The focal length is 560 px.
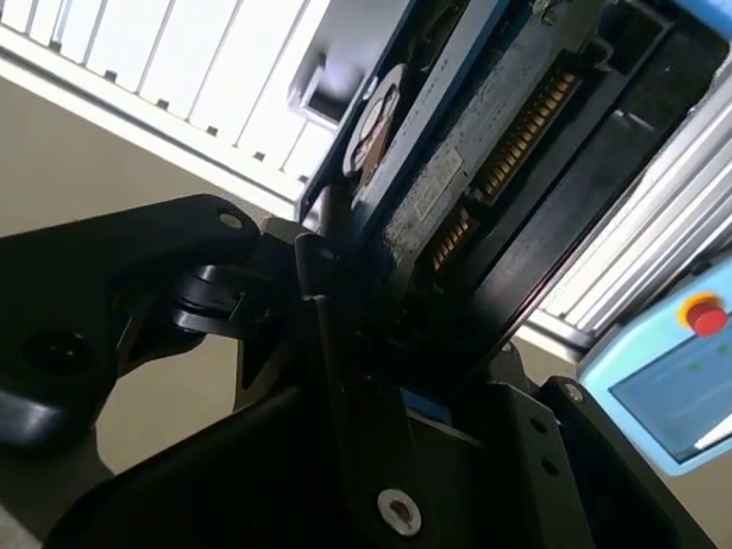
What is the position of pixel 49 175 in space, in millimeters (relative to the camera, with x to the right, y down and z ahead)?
(-735, -231, 1267)

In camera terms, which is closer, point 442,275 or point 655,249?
point 442,275

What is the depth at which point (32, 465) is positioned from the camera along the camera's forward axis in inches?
2.47

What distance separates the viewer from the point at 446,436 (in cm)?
9.6

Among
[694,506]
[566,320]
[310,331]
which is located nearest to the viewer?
[310,331]

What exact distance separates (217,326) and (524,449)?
6.1 cm

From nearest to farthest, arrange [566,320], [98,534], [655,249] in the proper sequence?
[98,534], [655,249], [566,320]

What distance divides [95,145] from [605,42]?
1.34 meters

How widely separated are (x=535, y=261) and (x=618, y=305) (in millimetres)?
467

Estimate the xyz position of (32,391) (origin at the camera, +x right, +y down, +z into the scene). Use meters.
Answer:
(-0.038, 0.013, 0.062)

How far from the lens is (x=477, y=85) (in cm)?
11.6

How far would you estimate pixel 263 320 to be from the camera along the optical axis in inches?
4.44

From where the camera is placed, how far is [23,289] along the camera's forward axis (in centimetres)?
7.3

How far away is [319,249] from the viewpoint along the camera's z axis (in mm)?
124

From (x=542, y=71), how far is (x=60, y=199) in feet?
4.67

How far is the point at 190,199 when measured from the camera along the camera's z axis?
0.362 ft

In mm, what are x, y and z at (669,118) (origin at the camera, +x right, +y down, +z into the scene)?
(49, -25, 90)

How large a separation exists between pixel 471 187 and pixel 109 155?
1312 millimetres

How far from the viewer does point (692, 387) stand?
0.53 meters

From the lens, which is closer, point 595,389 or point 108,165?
point 595,389

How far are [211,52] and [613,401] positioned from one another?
46.9cm

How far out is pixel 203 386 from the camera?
1355 millimetres

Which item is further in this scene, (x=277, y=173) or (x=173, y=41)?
(x=277, y=173)
